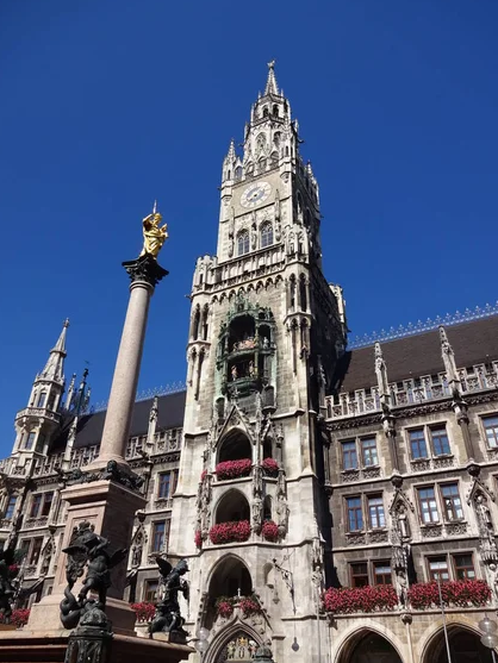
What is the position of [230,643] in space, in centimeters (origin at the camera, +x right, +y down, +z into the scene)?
(-86, 1453, 2434)

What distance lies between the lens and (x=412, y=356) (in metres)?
33.7

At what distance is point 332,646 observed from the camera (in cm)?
2285

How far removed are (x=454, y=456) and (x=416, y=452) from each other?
1.92m

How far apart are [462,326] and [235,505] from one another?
1899 centimetres

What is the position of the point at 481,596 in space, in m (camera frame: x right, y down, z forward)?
(9.56, 10.90, 21.45)

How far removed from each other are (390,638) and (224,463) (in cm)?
1129

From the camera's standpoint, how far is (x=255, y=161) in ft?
151

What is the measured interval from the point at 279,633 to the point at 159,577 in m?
8.58

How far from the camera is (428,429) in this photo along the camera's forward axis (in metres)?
27.4

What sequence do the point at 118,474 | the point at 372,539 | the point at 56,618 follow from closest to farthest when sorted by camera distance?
the point at 56,618, the point at 118,474, the point at 372,539

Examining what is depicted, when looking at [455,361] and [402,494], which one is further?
[455,361]

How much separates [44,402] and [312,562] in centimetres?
2666

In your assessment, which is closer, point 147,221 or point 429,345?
point 147,221

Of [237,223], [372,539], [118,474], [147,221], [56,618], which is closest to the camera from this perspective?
[56,618]

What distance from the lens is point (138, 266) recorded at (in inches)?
738

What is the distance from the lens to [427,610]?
22.2 metres

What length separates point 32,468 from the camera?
38284 millimetres

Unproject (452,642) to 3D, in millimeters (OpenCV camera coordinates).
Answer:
(8943, 13688, 22981)

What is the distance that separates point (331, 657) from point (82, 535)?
16.7 metres

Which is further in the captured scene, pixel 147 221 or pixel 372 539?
pixel 372 539

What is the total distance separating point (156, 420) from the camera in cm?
3627

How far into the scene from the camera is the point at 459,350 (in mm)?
32083
